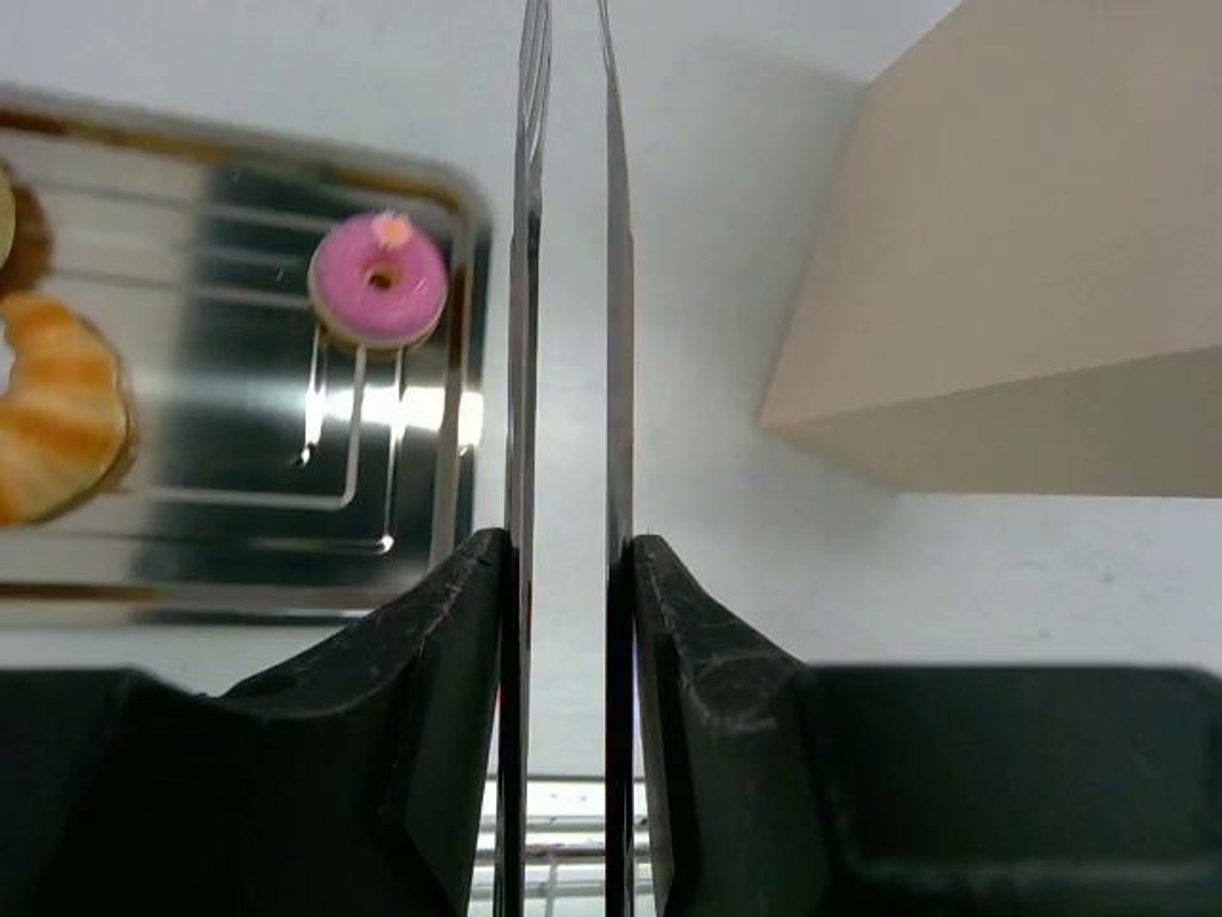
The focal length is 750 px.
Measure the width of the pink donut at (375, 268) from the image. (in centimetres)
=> About 6.9 centimetres.
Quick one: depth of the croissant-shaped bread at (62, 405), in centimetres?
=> About 33.7 centimetres.
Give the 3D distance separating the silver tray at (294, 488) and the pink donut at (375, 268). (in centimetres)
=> About 12.3 centimetres.
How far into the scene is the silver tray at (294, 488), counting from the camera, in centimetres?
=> About 39.8 centimetres.
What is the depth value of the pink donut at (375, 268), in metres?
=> About 0.387 metres.
